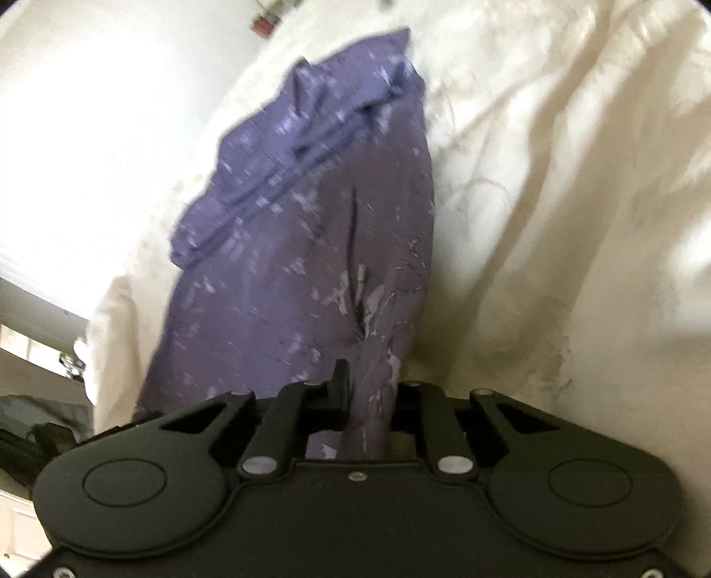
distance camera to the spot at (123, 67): 98.0 centimetres.
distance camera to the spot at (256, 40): 133.1 centimetres.
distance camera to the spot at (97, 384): 50.5 centimetres.
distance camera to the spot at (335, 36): 52.5 centimetres.
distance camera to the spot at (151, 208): 135.4 centimetres.
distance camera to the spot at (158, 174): 132.1 centimetres.
